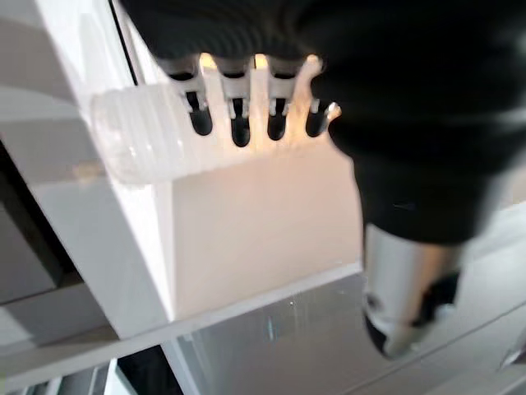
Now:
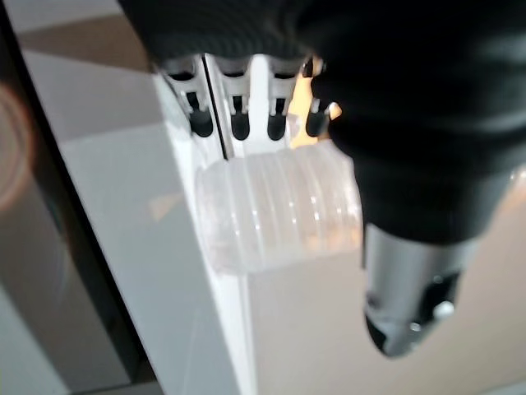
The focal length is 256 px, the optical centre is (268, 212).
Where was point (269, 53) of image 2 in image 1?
on the gripper
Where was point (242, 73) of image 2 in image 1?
on the gripper
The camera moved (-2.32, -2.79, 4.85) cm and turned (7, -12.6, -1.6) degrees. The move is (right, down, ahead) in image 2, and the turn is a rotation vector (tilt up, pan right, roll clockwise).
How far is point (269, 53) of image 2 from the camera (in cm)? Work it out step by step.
Match in image 1: it moves with the camera, so can't triangulate
Depth ≈ 6.7 cm
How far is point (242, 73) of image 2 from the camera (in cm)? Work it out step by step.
Match in image 1: it moves with the camera, so can't triangulate
Depth ≈ 11.8 cm
